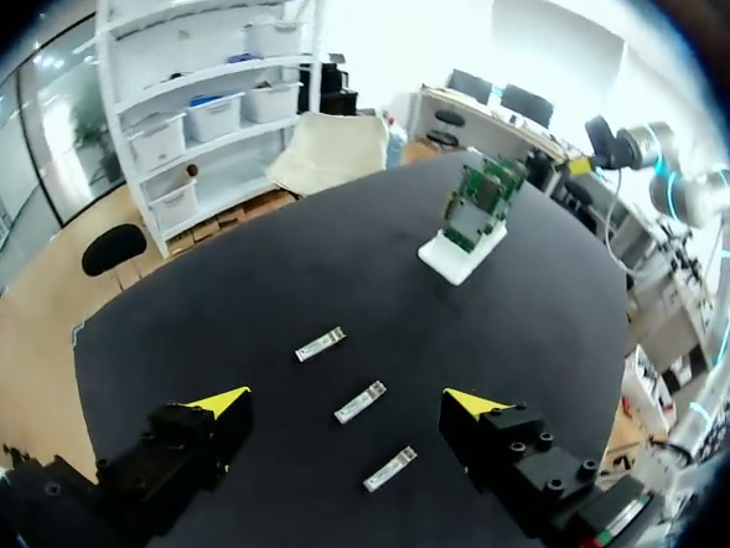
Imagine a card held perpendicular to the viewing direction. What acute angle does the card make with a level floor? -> ~42°
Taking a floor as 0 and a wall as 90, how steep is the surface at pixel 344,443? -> ~0°
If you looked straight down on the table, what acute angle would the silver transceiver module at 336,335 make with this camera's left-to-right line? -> ~39°
